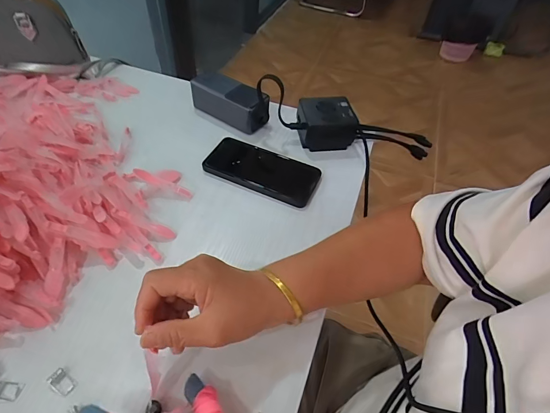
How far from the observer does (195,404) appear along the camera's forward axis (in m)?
0.264

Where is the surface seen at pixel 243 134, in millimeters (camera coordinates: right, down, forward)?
(-52, -116, 535)

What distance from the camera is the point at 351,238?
1.117 feet

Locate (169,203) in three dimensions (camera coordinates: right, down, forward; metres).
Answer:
(-0.140, -0.004, 0.436)

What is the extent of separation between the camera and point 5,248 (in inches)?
12.85

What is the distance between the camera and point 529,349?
20.8 centimetres

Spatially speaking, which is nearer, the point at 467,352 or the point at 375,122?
the point at 467,352

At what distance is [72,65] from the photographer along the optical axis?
0.580 m

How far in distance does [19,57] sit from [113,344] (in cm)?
53.8

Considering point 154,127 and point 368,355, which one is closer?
point 368,355

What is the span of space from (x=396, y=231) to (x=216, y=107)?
0.345 meters

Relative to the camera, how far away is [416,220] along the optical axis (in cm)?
34.2

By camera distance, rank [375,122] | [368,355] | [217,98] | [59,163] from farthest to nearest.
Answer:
[375,122], [217,98], [368,355], [59,163]

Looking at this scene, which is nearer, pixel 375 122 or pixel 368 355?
pixel 368 355

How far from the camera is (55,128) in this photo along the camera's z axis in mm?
460

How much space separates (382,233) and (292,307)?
0.126m

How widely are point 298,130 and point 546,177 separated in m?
0.329

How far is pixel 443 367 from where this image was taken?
0.265m

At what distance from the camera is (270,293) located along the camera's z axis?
27.7cm

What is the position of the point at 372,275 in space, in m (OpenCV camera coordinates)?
(0.094, 0.067, 0.328)

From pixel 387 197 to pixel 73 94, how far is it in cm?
137.7

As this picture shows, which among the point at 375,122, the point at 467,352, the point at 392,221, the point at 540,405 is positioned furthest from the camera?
the point at 375,122

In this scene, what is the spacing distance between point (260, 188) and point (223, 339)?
0.235m
